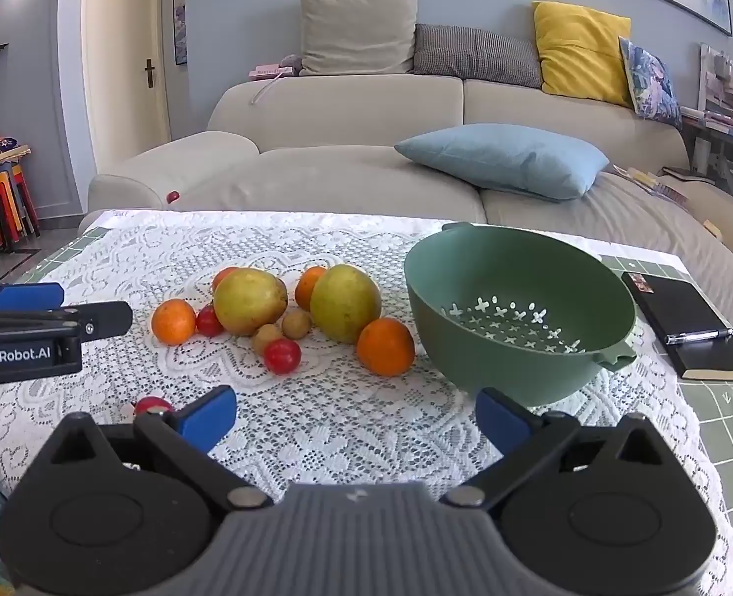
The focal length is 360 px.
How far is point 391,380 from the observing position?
300 millimetres

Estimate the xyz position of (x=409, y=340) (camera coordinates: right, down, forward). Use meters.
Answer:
(0.034, 0.033, 0.289)

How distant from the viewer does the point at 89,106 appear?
5.624 ft

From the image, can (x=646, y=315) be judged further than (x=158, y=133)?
No

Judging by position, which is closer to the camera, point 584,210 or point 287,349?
point 287,349

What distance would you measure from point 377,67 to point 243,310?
4.096 ft

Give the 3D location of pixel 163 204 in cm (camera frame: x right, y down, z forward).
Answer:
(-51.3, -23.9, 82.2)

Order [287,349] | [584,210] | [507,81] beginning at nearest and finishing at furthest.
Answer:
[287,349] → [584,210] → [507,81]

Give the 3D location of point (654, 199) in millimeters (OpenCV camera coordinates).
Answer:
(792, -270, 768)

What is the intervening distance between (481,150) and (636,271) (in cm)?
41.8

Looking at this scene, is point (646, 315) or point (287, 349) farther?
point (646, 315)

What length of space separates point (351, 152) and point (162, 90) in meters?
2.512

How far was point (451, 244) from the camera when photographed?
0.352m

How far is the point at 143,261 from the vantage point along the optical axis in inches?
19.69

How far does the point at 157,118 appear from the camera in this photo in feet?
8.138

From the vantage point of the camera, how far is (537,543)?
0.044 meters

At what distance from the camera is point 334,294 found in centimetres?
31.5

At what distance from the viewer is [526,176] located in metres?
0.686

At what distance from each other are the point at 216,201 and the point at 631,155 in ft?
4.630

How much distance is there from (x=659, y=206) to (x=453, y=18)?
103.0 centimetres

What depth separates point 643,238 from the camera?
603 millimetres

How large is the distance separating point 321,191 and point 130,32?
2723mm

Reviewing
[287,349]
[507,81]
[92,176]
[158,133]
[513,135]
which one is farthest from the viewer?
[158,133]
